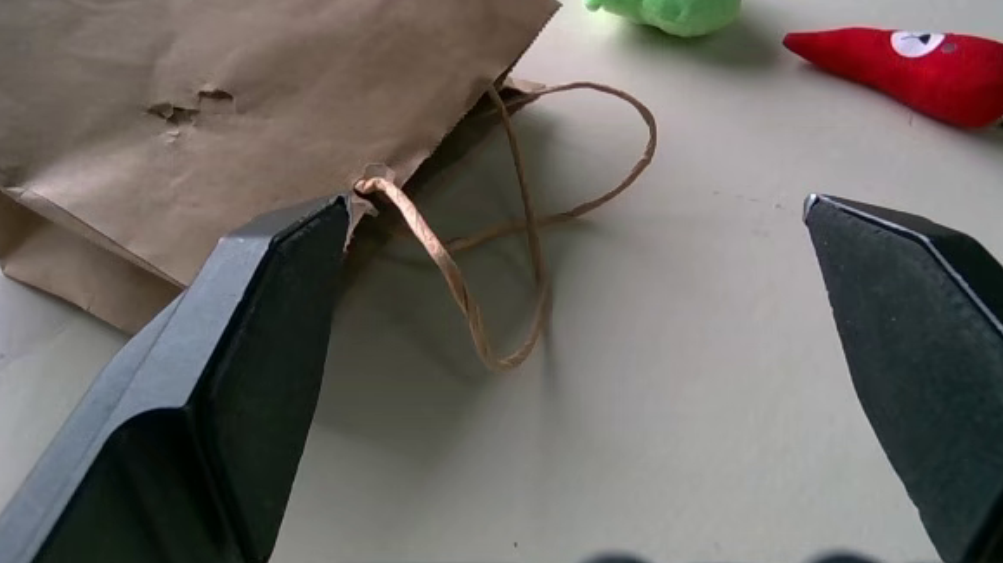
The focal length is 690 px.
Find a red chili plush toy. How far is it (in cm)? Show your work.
Position in the image: (962, 78)
Opposite edges: (922, 111), (938, 33)
Size in pixels = √((938 - 922)² + (111 - 33)²) = 80 px
True size ≈ 3.9 cm
Depth = focal length · true size / size in pixels = 690 · 3.9 / 80 = 33.6 cm
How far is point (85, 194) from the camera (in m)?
0.200
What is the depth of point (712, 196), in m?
0.286
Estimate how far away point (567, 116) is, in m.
0.324
